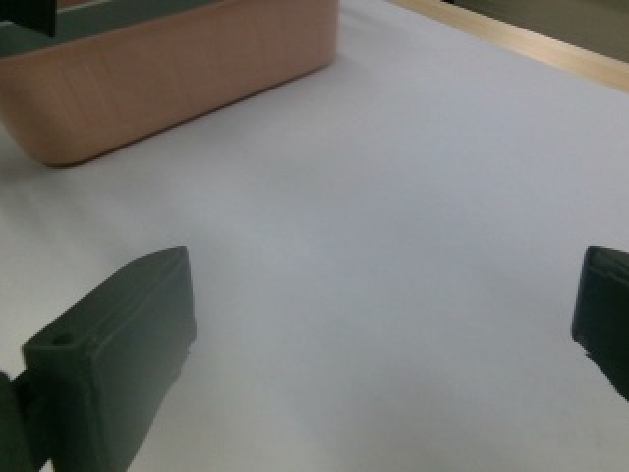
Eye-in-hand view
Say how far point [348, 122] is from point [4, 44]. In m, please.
I'd say 0.196 m.
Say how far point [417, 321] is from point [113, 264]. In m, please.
I'd say 0.156 m.
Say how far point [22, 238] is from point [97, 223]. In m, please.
I'd say 0.038 m.
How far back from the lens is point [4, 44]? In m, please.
Depth: 0.220 m.
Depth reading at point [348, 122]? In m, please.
0.303 m.
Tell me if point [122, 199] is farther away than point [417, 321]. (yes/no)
Yes.
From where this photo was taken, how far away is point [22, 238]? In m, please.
0.244 m from the camera.
